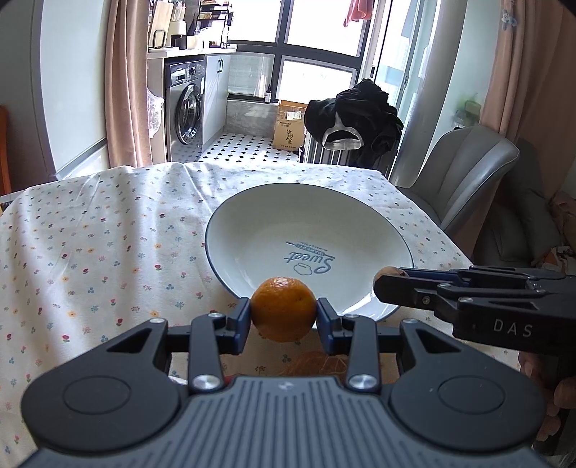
### How far from the camera would you say the point at (238,47) is?
a) 214 centimetres b) 44 centimetres c) 20 centimetres d) 97 centimetres
a)

### Measure the straight-line distance from the point at (238,47) to the point at (149,112).
a) 270 centimetres b) 445 centimetres c) 733 centimetres d) 164 centimetres
d)

### Estimate the distance that separates the point at (142,237) and the point at (445,54).
a) 80 centimetres b) 131 centimetres
b)

### Does the point at (143,159) lie beyond 50 centimetres of the camera?
a) No b) Yes
b)

### Depth estimate for the point at (351,256), please.
a) 29 centimetres b) 55 centimetres c) 103 centimetres
a)

### The point at (309,388) is how far from the camera?
a) 11 centimetres b) 6 centimetres
b)

### depth check: the point at (445,54) vs the point at (149,112), which is farther
a) the point at (149,112) b) the point at (445,54)
a)

